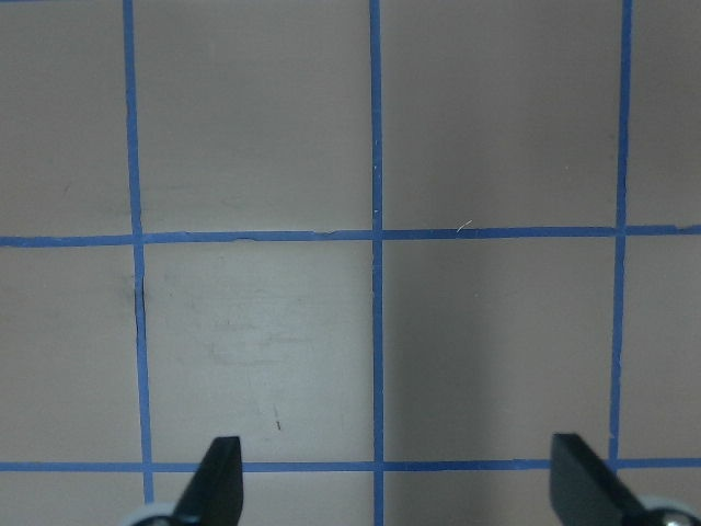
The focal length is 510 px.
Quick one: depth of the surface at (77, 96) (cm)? around 49.9 centimetres
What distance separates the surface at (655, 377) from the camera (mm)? around 512 millimetres
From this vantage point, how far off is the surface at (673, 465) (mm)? around 519 millimetres
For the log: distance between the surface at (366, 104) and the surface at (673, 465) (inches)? around 19.0 inches
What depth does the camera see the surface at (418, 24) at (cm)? around 48.9 centimetres
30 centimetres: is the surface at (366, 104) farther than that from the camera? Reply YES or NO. YES
